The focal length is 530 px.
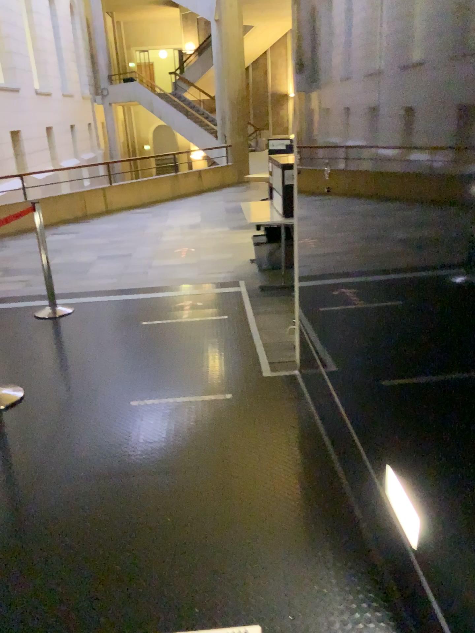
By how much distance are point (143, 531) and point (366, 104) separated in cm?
170

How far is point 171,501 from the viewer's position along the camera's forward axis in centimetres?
217

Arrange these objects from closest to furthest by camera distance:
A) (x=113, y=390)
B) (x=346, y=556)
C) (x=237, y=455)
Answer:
(x=346, y=556) → (x=237, y=455) → (x=113, y=390)

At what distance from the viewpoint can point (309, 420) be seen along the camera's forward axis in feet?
9.06

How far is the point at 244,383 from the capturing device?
3238 millimetres

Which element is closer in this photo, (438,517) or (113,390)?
(438,517)

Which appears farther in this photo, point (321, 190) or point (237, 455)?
point (237, 455)

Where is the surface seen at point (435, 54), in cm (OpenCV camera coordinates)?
(40, -52, 107)

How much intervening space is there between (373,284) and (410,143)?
550mm

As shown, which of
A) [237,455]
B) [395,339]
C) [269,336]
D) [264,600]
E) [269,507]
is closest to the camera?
[395,339]

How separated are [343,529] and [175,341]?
226 cm

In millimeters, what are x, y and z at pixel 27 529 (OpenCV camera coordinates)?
(-811, 852, 2041)

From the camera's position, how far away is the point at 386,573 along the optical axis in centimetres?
171

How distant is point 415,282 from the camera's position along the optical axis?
4.32ft

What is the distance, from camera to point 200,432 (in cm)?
269

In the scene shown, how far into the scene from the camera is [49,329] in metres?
4.40

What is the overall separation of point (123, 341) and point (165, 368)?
0.67m

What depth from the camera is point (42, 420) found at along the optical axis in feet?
9.41

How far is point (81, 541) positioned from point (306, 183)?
1.75 meters

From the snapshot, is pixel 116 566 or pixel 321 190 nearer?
pixel 116 566

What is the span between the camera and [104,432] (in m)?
2.71

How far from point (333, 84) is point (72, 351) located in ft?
8.97

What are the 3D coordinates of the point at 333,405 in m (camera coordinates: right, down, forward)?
(0.44, 0.44, 2.40)
